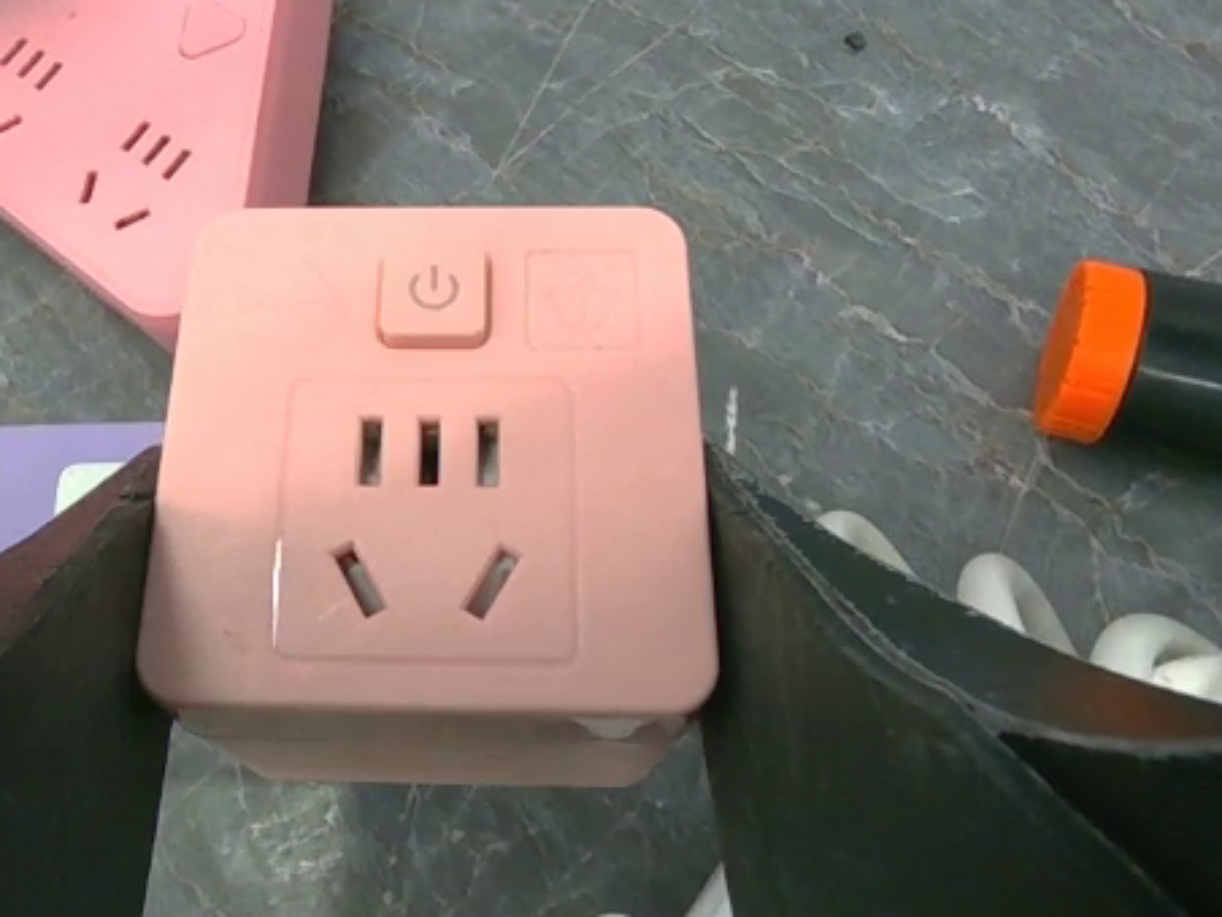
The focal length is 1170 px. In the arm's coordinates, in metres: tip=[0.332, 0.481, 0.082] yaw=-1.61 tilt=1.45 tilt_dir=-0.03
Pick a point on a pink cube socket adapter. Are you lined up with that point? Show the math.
Pink cube socket adapter: at (431, 601)
Going straight down, the gripper lands at: (436, 471)
Error right in the picture ~ 0.001 m
Error up in the picture ~ -0.025 m
Picture right, in the arm's axes = (cos(yaw), sin(yaw)) = (cos(-1.61), sin(-1.61)) = (-0.039, -0.999)
Picture up, in the arm's axes = (-sin(yaw), cos(yaw)) = (0.999, -0.039)
Move = error right * picture right + error up * picture up = 0.001 * (-0.039, -0.999) + (-0.025) * (0.999, -0.039) = (-0.025, 0.000) m
Target = tip + move = (0.332, 0.481) + (-0.025, 0.000) = (0.307, 0.481) m
Length of the move = sqrt((-0.025)**2 + 0.000**2) = 0.025 m
Lined up (within 0.02 m)? 0.025 >= 0.02, so no
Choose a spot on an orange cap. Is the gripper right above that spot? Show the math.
Orange cap: at (1093, 344)
Going straight down, the gripper lands at: (436, 471)
Error right in the picture ~ 0.108 m
Error up in the picture ~ 0.038 m
Picture right, in the arm's axes = (cos(yaw), sin(yaw)) = (cos(-1.61), sin(-1.61)) = (-0.039, -0.999)
Picture up, in the arm's axes = (-sin(yaw), cos(yaw)) = (0.999, -0.039)
Move = error right * picture right + error up * picture up = 0.108 * (-0.039, -0.999) + 0.038 * (0.999, -0.039) = (0.034, -0.109) m
Target = tip + move = (0.332, 0.481) + (0.034, -0.109) = (0.366, 0.372) m
Length of the move = sqrt(0.034**2 + (-0.109)**2) = 0.114 m
Lined up (within 0.02 m)? 0.114 >= 0.02, so no
